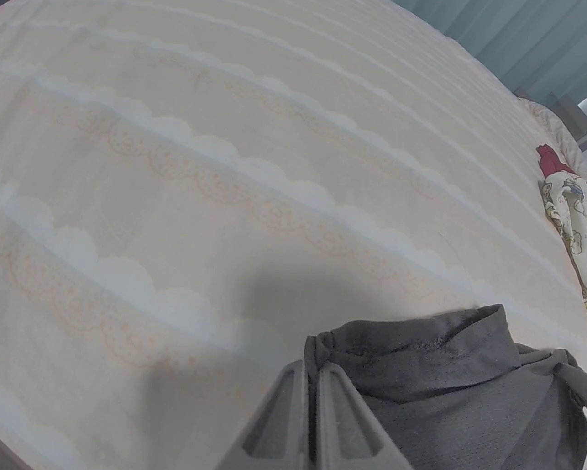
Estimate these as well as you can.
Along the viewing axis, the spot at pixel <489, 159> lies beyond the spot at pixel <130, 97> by 11 cm.
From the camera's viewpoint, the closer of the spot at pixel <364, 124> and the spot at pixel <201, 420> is the spot at pixel <201, 420>.
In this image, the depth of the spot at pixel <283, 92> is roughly 16 cm.
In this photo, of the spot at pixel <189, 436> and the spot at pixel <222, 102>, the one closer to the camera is the spot at pixel <189, 436>.
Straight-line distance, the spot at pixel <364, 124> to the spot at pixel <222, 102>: 10 cm.
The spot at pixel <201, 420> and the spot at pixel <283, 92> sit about 19 cm from each other.
